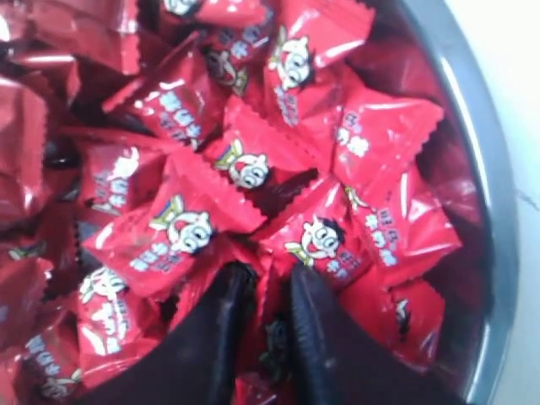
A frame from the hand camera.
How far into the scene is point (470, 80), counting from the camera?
9.2cm
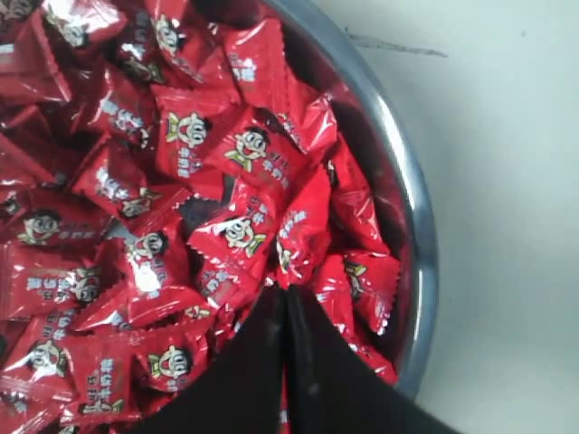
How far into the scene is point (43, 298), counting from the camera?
17.1cm
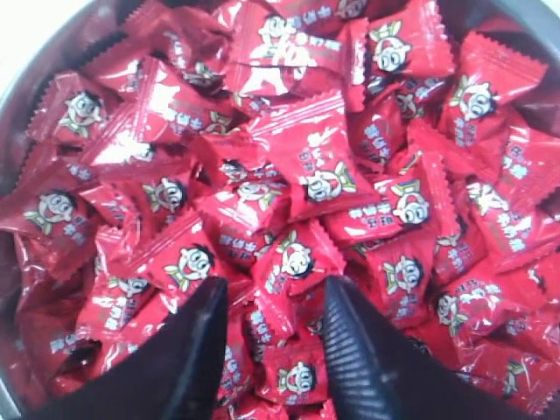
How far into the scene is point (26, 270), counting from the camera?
16.7cm
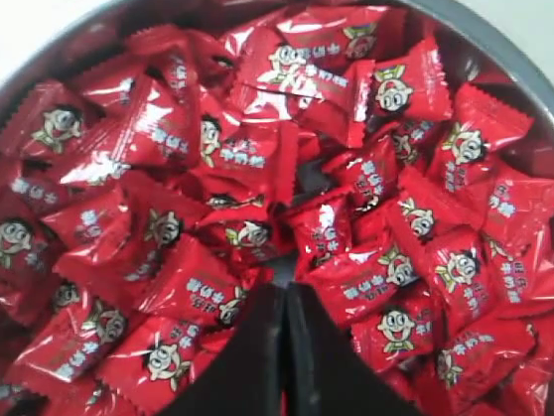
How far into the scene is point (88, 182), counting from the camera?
17.0cm
